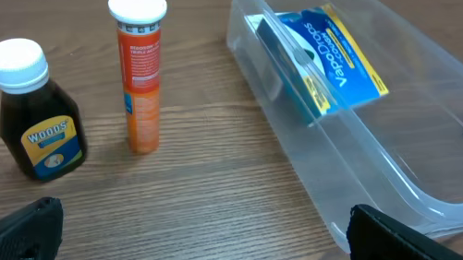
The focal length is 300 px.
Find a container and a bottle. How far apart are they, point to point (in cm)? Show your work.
Container: pixel (344, 153), depth ≈ 20.1 cm
Bottle: pixel (42, 132), depth ≈ 19.9 cm
Gap across the image ≈ 20.3 cm
Depth gap = 20.1 - 19.9 = 0.2 cm
Straight-line distance = sqrt(gap across the image^2 + depth gap^2) = sqrt(20.3^2 + 0.2^2) = 20.3 cm
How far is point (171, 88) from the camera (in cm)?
32.6
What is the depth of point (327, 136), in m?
0.215
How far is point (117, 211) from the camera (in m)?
0.225
